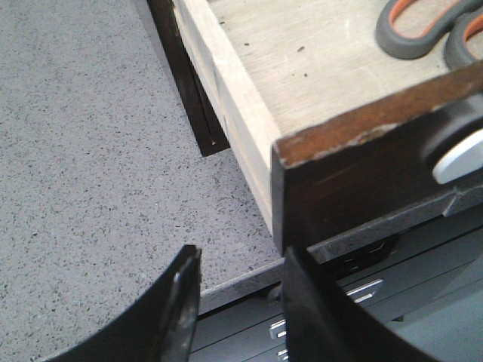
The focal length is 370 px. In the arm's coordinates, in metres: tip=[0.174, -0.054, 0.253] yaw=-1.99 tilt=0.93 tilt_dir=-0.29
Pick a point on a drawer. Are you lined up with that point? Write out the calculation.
Drawer: pixel (339, 128)
Going straight down, the gripper lands at: (270, 339)
Offset right in the picture: about 0.029 m
Offset up in the picture: about 0.024 m
Picture right, in the arm's axes = (cos(yaw), sin(yaw)) = (cos(-1.99), sin(-1.99)) = (-0.407, -0.913)
Picture up, in the arm's axes = (-sin(yaw), cos(yaw)) = (0.913, -0.407)
Move = offset right * picture right + offset up * picture up = 0.029 * (-0.407, -0.913) + 0.024 * (0.913, -0.407) = (0.010, -0.036) m
Goal = tip + move = (0.174, -0.054) + (0.010, -0.036) = (0.184, -0.090) m
Length of the move = sqrt(0.010^2 + (-0.036)^2) = 0.037 m
Lined up (within 0.02 m)? 0.037 >= 0.02, so no
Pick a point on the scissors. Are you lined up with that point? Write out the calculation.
Scissors: pixel (462, 19)
Going straight down, the gripper lands at: (270, 339)
Offset right in the picture: about 0.109 m
Offset up in the picture: about 0.134 m
Picture right, in the arm's axes = (cos(yaw), sin(yaw)) = (cos(-1.99), sin(-1.99)) = (-0.407, -0.913)
Picture up, in the arm's axes = (-sin(yaw), cos(yaw)) = (0.913, -0.407)
Move = offset right * picture right + offset up * picture up = 0.109 * (-0.407, -0.913) + 0.134 * (0.913, -0.407) = (0.078, -0.154) m
Goal = tip + move = (0.174, -0.054) + (0.078, -0.154) = (0.252, -0.208) m
Length of the move = sqrt(0.078^2 + (-0.154)^2) = 0.173 m
Lined up (within 0.02 m)? 0.173 >= 0.02, so no
